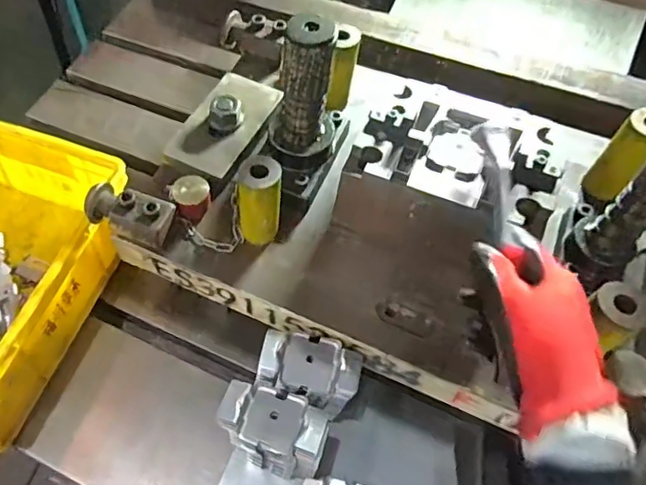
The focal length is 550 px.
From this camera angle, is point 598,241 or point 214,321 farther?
point 214,321

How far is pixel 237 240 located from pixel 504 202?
0.256 m

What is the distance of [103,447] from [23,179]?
15.27 inches

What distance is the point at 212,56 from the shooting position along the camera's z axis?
3.042 ft

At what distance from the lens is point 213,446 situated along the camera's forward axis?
0.583 m

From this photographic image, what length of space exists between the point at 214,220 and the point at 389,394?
0.897 feet

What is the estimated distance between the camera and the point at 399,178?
0.513 metres

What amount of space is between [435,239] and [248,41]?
14.68 inches

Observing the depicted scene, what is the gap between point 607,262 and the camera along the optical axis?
1.877 feet

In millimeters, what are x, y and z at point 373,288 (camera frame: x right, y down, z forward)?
(47, 46, 566)

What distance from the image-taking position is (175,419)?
0.600m

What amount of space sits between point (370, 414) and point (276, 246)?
217mm

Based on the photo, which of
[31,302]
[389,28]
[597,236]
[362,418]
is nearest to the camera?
[31,302]

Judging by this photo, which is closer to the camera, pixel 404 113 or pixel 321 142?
pixel 404 113

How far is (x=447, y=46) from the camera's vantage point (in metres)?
0.874

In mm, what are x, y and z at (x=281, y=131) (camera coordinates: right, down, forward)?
(-48, -117, 581)

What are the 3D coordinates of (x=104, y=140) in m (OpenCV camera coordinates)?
(-0.335, -0.155, 0.796)

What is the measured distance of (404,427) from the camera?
0.609 m

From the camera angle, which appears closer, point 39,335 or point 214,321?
point 39,335

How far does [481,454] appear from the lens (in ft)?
1.232

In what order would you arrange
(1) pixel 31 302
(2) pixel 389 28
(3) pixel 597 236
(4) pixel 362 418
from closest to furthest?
(1) pixel 31 302 → (3) pixel 597 236 → (4) pixel 362 418 → (2) pixel 389 28

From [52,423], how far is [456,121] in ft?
1.748

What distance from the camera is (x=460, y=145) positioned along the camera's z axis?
0.548 metres
